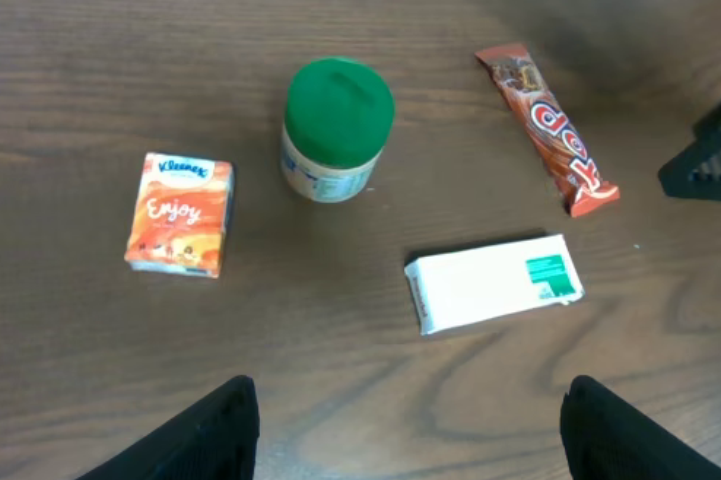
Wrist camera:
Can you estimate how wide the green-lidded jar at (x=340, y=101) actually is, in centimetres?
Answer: I'd estimate 6.1 centimetres.
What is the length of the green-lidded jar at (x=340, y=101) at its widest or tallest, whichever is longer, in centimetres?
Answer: I'd guess 9.7 centimetres.
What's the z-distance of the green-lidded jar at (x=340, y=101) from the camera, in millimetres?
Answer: Roughly 287 millimetres from the viewpoint.
